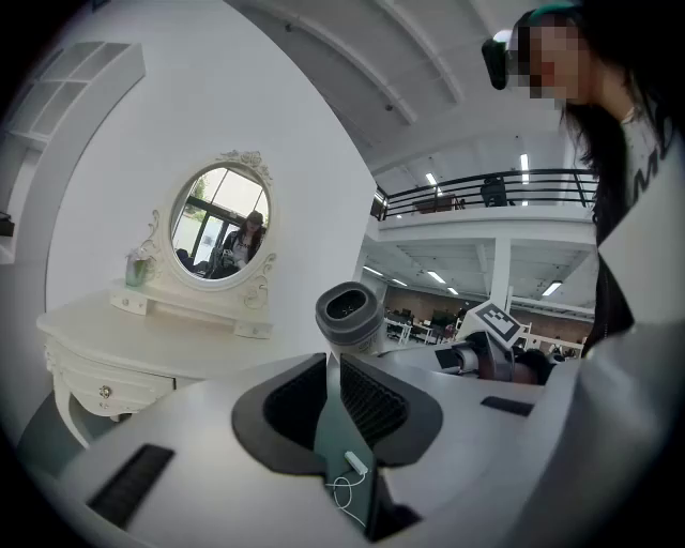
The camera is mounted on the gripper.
In terms of distance to the camera, between the spot at x=440, y=195 and the spot at x=265, y=343 the larger belongs to the spot at x=440, y=195.
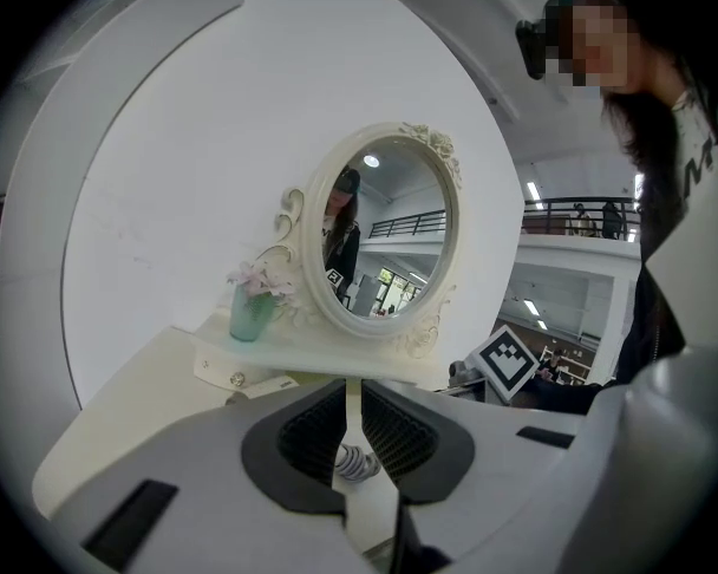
In terms of distance to the camera, between the spot at x=256, y=273 and the spot at x=404, y=376 the larger belongs to the spot at x=404, y=376.
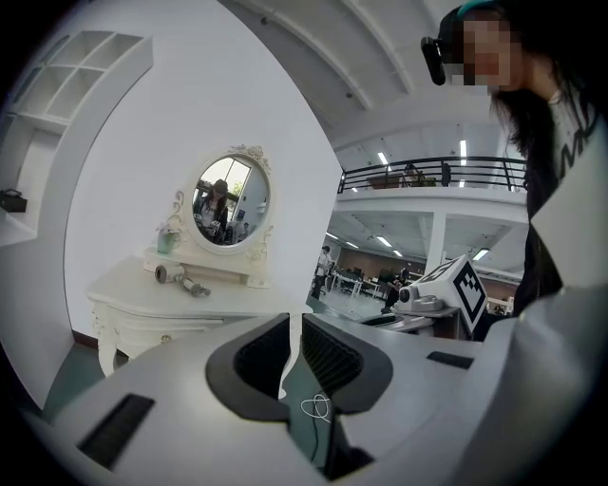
In terms of distance to the camera, between the spot at x=416, y=208 and the spot at x=408, y=185 the larger belongs to the spot at x=408, y=185.
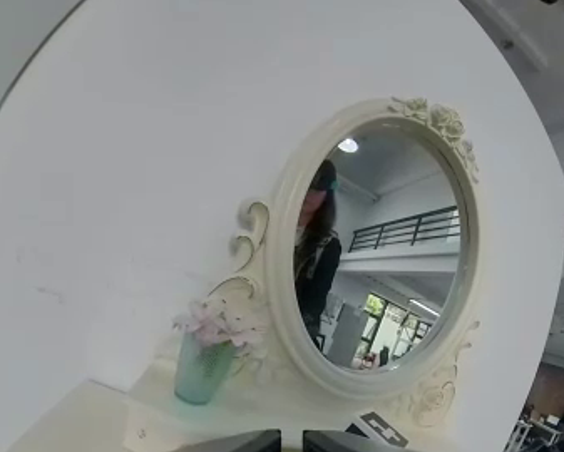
In terms of distance to the camera, between the spot at x=268, y=200 and the spot at x=528, y=218 the larger belongs to the spot at x=528, y=218.
